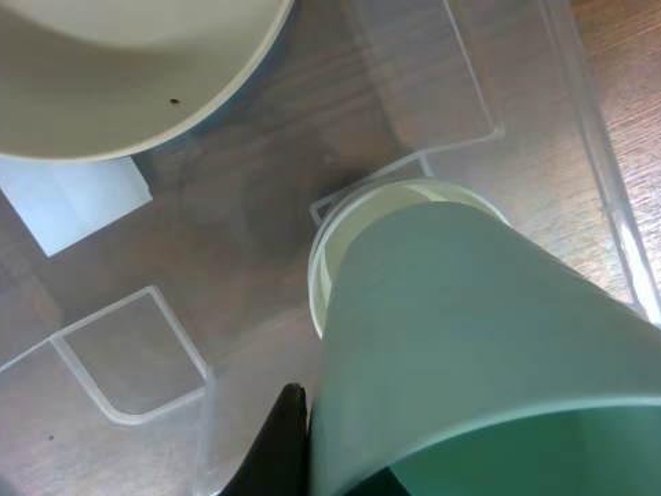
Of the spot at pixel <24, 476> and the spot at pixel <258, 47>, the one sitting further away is the spot at pixel <24, 476>.
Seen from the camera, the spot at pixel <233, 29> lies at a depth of 19.0 centimeters.
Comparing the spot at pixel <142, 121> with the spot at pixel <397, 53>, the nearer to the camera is the spot at pixel <142, 121>.
